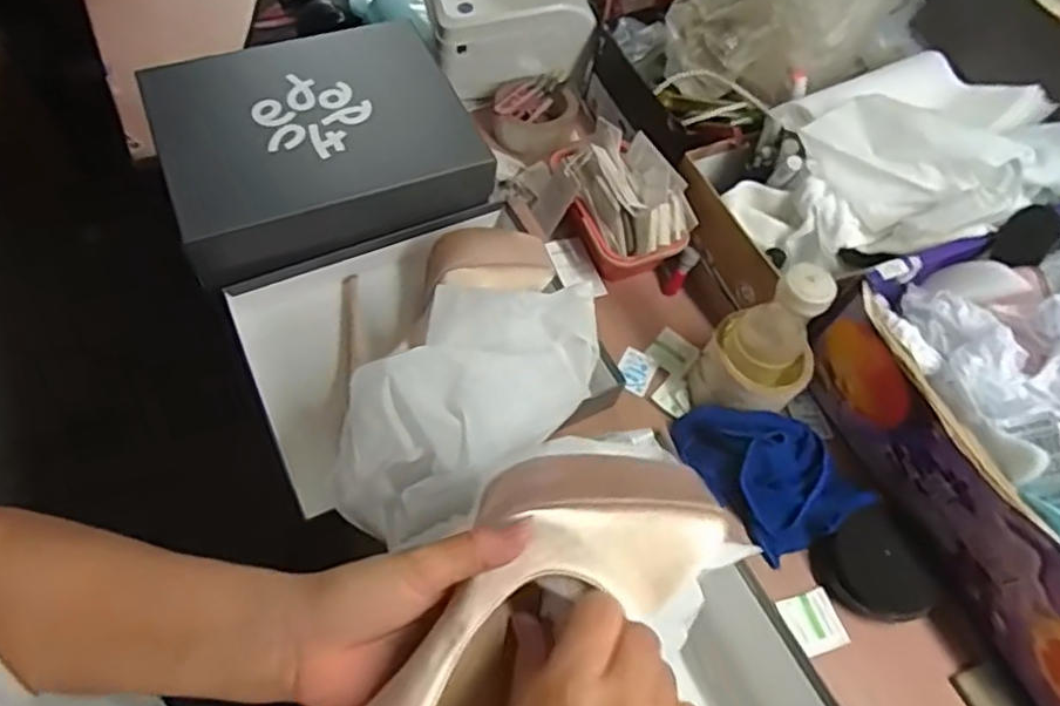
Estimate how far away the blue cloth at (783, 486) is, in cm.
62.9
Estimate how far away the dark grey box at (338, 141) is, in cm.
72.0
